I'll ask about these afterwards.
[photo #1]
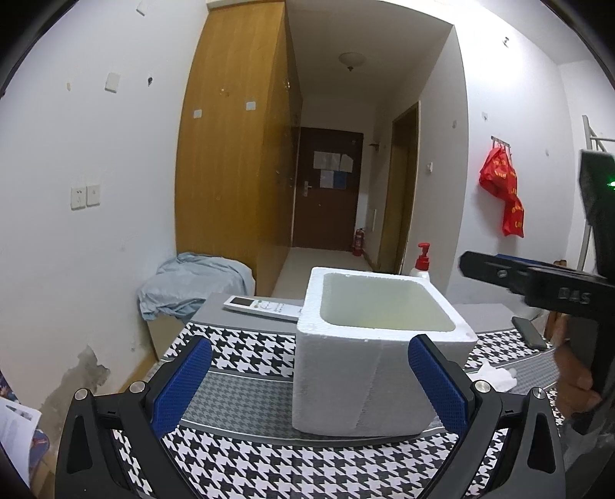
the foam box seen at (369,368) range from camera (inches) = 7.6
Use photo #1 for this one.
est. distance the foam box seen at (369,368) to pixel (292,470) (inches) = 6.0
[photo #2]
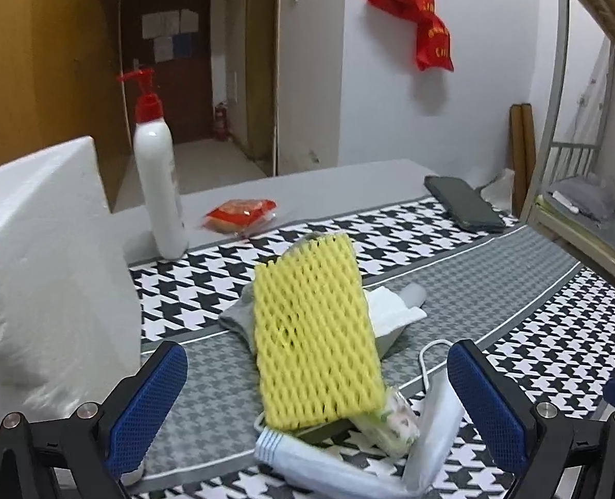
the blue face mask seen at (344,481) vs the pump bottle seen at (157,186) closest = blue face mask
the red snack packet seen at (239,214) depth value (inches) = 14.3
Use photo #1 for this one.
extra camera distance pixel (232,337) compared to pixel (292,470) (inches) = 9.2
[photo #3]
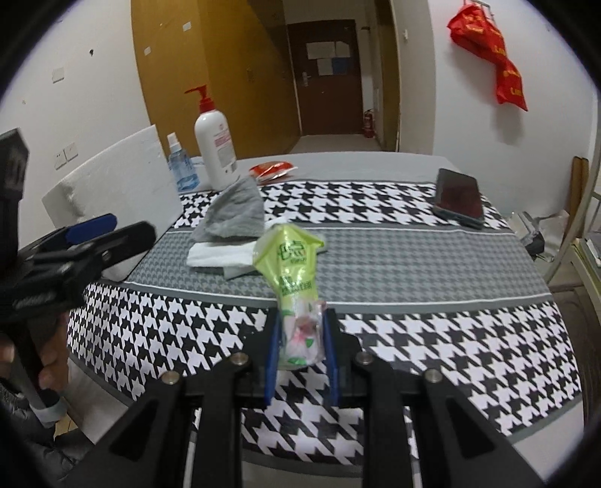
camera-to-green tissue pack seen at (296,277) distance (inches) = 4.2
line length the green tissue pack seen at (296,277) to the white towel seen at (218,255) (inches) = 5.8
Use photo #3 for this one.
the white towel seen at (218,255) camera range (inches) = 8.9
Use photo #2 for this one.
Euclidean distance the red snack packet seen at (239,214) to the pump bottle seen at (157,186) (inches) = 4.3
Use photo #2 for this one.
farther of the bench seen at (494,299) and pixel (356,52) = pixel (356,52)
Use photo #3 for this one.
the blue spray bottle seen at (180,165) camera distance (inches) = 15.7
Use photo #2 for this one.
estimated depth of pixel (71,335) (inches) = 4.5
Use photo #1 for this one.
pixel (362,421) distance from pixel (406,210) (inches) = 97.5
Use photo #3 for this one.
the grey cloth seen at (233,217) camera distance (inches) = 9.3
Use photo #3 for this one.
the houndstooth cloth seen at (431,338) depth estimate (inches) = 5.8
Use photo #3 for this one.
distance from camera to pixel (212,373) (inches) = 2.7
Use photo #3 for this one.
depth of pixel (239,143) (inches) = 60.6
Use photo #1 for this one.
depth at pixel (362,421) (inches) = 8.7
